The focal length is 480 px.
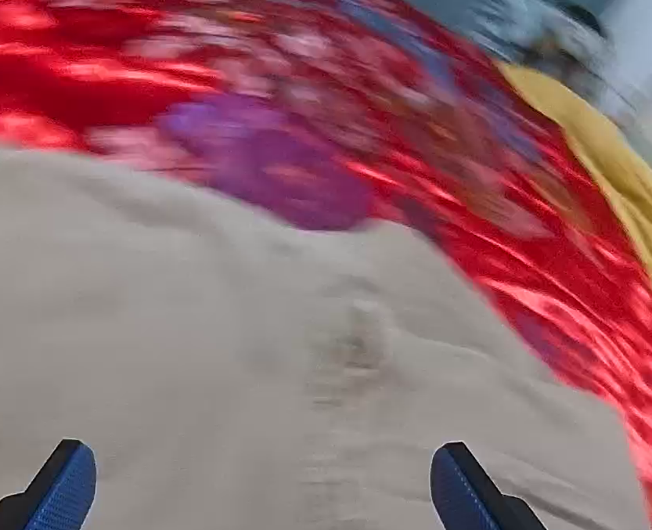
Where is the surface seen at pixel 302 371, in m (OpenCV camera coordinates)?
(-0.011, 0.053, 0.235)

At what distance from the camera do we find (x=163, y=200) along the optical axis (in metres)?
0.251

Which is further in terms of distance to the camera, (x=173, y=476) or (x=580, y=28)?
(x=580, y=28)

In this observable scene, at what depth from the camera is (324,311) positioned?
0.276m

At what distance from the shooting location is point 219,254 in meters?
0.255

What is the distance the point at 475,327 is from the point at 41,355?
0.900 feet

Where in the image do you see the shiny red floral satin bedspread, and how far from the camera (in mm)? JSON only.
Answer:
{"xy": [189, 56], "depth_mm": 417}

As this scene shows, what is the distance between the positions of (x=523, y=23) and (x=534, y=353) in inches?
87.09

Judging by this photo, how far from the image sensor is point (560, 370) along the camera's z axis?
0.408 m

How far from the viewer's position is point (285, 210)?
0.334 m

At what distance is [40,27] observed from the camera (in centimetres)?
34.9

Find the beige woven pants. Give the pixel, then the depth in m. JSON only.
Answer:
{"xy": [141, 362], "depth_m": 0.185}

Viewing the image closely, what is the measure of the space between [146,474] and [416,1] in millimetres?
2433

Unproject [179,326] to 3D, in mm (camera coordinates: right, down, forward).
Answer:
(-66, 27, 209)

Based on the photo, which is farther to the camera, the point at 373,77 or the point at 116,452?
the point at 373,77

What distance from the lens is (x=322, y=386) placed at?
0.773 ft

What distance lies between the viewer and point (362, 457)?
0.716ft

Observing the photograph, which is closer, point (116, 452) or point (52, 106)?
point (116, 452)

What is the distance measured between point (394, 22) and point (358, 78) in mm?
590
